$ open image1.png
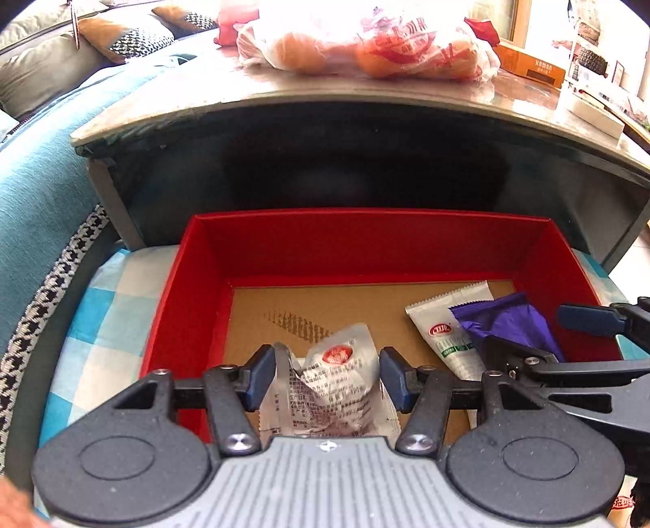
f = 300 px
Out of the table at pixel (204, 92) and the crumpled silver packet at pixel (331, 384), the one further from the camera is the table.
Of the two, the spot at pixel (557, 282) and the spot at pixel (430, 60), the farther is the spot at pixel (557, 282).
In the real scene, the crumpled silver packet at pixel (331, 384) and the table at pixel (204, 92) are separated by 8.1 inches, point to point.
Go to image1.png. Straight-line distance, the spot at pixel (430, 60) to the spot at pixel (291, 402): 9.2 inches.
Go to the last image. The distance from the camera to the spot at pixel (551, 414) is 2.3 inches.
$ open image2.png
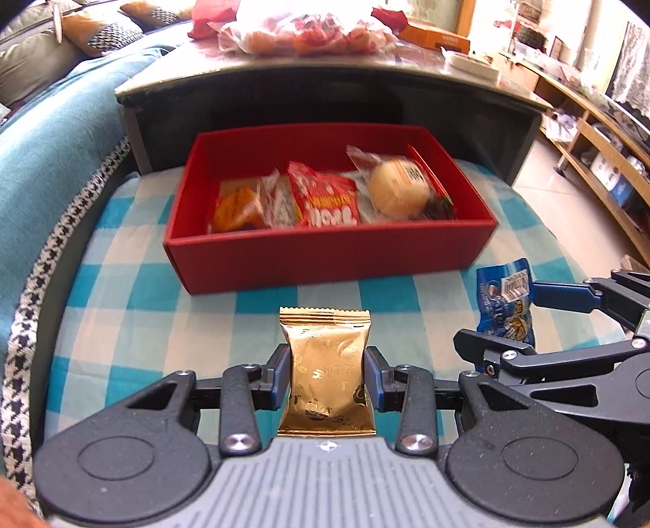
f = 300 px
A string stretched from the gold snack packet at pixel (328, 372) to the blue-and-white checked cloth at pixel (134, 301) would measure 8.3 inches.
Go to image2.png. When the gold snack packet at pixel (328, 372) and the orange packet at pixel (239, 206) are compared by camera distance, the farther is the orange packet.
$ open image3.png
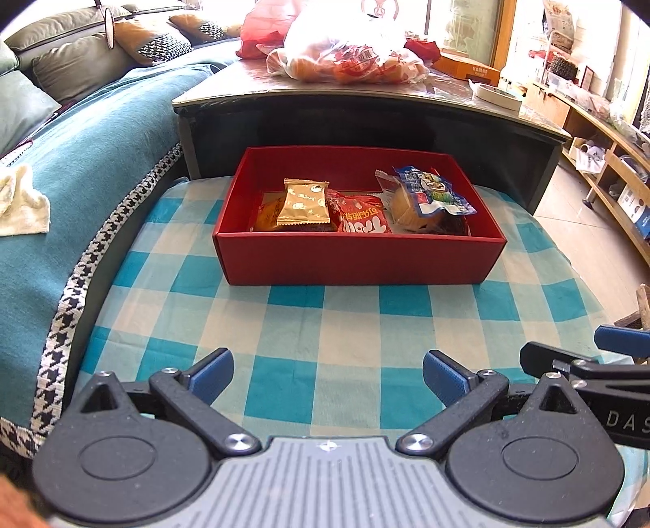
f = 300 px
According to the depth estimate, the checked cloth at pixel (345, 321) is 11.1 inches from the camera.
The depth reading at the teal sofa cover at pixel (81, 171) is 9.2 inches.
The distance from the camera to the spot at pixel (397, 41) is 14.9 inches.
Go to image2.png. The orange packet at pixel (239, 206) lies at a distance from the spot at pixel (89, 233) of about 8.1 inches.
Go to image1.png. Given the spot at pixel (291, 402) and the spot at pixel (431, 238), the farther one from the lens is the spot at pixel (431, 238).
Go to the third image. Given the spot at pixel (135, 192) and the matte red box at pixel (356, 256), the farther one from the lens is the spot at pixel (135, 192).
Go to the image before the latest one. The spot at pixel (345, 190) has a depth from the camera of 10.9 inches.
